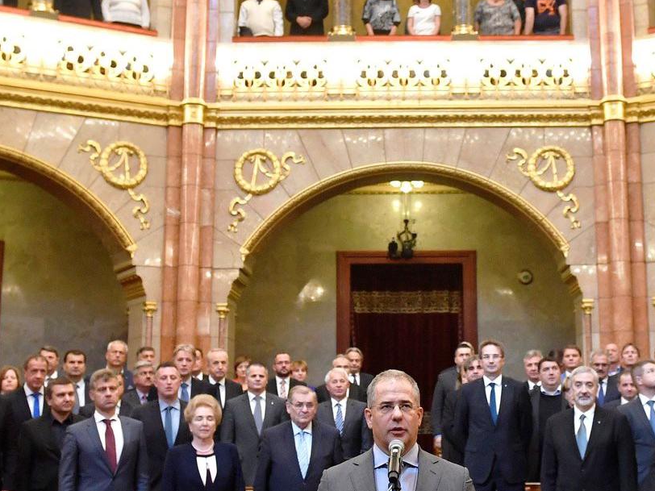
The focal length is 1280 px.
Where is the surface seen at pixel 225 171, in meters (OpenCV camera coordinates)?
(-0.89, -0.65, 11.31)

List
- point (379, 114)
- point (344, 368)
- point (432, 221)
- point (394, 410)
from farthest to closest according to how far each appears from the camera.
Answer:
point (432, 221)
point (379, 114)
point (344, 368)
point (394, 410)

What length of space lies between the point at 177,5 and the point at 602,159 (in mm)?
4049

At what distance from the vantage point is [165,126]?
1137cm

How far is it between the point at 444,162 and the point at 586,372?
5.00m

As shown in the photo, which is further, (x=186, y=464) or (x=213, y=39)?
(x=213, y=39)

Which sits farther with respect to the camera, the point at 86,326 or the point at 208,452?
the point at 86,326

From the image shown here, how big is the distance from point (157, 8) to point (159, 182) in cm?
162

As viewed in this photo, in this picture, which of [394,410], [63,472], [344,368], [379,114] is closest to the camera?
[394,410]

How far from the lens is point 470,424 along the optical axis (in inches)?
308

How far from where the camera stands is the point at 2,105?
35.8ft

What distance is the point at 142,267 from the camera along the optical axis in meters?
11.1

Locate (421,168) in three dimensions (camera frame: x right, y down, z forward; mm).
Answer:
(835, -681, 11322)

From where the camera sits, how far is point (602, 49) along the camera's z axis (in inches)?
442

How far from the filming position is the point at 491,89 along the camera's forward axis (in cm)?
1138

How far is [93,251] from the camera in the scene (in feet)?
43.2

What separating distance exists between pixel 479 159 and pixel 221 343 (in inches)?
109

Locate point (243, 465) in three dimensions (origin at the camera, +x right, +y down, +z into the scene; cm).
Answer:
(-51, 134, 789)

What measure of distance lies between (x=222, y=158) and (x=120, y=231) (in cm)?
109

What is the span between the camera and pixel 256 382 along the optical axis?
762 cm

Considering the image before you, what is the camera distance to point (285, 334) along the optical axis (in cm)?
1327

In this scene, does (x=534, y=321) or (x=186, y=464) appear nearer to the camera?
(x=186, y=464)

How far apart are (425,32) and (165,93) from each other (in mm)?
2432
